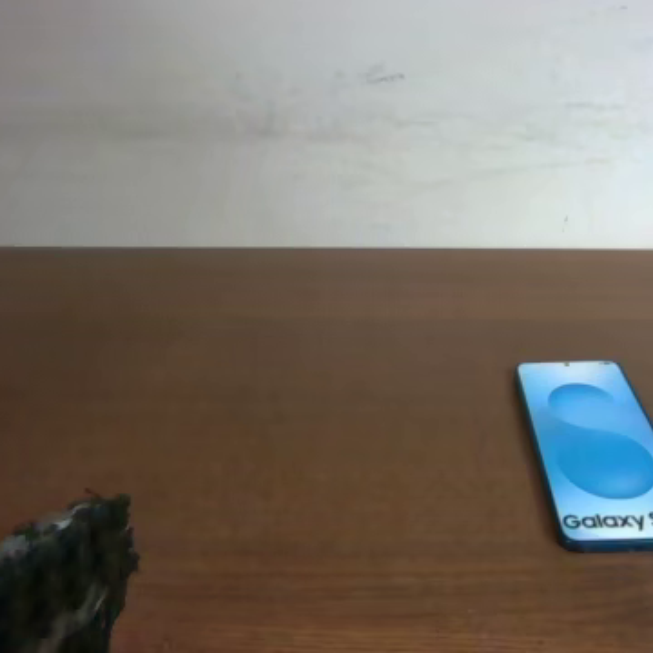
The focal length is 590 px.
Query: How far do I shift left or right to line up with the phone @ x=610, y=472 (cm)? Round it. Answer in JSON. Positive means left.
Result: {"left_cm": -11}
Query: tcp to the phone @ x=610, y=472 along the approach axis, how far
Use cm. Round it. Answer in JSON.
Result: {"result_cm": 19}
